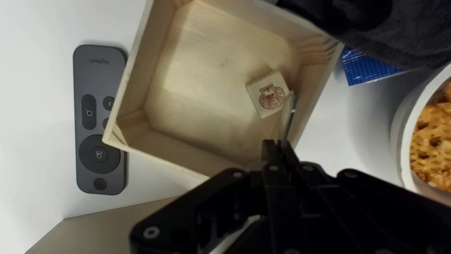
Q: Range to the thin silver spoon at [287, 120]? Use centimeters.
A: 15.7 cm
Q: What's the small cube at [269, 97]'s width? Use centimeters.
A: 3.0 cm
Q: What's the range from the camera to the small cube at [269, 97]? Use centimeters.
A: 20.9 cm
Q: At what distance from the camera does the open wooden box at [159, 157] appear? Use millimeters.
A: 197 mm
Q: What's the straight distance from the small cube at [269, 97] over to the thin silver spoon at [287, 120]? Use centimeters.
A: 5.5 cm
